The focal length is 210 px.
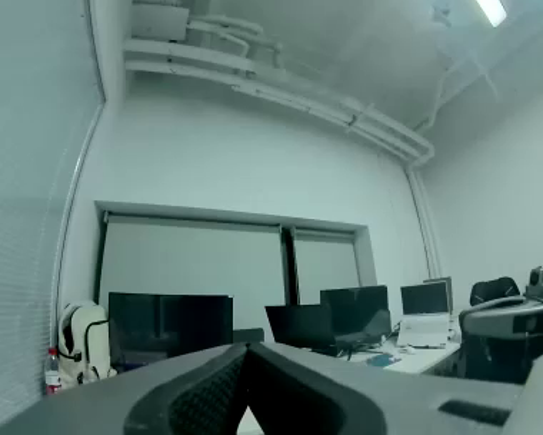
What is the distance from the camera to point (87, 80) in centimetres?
80.9

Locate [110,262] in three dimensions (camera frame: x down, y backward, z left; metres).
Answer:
(0.279, -1.140, 1.027)

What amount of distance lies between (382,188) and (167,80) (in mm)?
2431

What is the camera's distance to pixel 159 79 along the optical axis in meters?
1.669

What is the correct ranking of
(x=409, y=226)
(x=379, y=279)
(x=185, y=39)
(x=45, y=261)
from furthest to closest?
(x=409, y=226) → (x=379, y=279) → (x=185, y=39) → (x=45, y=261)

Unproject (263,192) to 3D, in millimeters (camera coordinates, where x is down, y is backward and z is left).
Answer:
(-189, -1624, 57)

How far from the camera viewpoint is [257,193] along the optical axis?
1.599 metres

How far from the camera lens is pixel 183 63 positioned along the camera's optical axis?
1.447 metres

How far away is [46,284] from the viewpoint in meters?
0.598

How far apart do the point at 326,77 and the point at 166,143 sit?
6.022 feet

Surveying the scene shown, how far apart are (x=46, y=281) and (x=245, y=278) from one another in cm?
117.5

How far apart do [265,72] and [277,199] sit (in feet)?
3.285

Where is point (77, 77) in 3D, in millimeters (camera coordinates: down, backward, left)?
(-706, -704, 894)

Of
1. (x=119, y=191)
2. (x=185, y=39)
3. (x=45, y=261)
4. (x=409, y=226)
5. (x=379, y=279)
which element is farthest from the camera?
(x=409, y=226)

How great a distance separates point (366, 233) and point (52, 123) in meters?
2.315

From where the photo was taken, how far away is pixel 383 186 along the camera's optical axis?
7.715 ft

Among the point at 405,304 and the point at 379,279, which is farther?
the point at 379,279

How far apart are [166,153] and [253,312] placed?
1295mm

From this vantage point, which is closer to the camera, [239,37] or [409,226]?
[239,37]

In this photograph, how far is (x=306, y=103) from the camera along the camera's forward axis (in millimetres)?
1862

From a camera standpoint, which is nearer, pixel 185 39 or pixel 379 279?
pixel 185 39

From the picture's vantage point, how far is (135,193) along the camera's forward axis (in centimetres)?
122.1

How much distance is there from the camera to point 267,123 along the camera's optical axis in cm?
193.9
